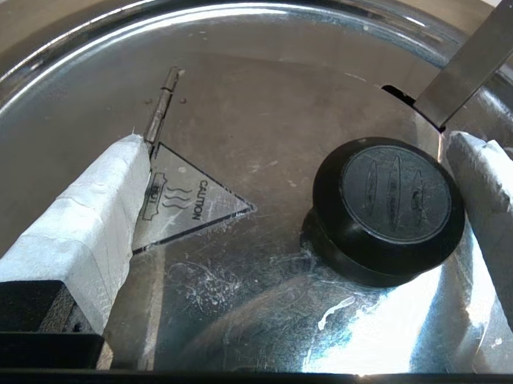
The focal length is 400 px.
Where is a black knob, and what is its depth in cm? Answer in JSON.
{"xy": [385, 219], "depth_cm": 11.3}
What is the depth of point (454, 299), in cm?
12.7
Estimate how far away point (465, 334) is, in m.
0.12
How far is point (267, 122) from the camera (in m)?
0.16
